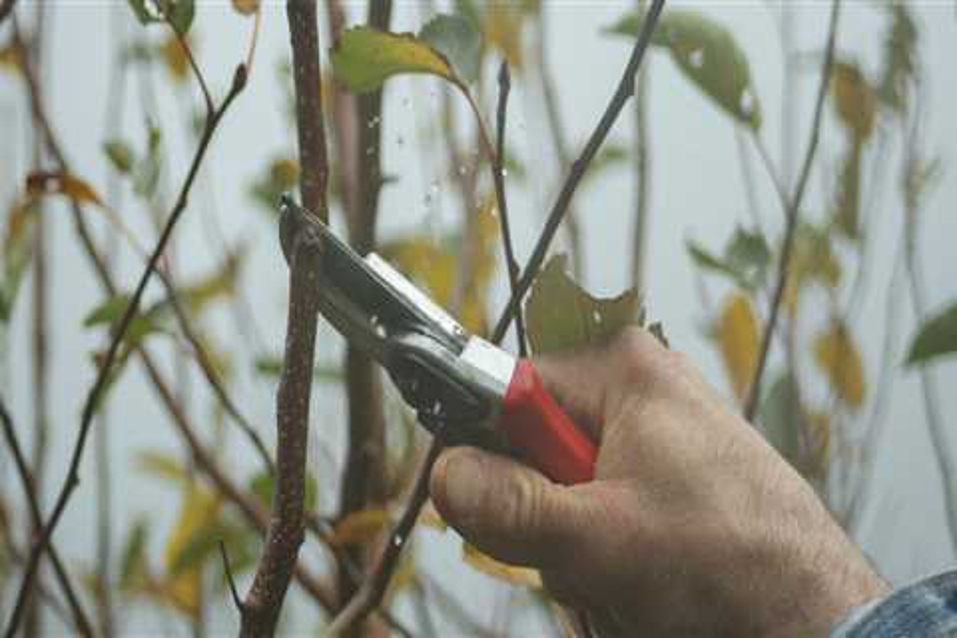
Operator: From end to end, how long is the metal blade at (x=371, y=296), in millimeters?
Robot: 78 millimeters
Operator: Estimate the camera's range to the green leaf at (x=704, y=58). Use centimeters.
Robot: 88.4 centimeters
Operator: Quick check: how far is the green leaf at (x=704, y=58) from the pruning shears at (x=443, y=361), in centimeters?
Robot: 23.3 centimeters
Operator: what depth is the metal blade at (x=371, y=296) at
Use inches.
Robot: 28.2 inches
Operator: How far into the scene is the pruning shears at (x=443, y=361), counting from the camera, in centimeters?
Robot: 71.8 centimeters
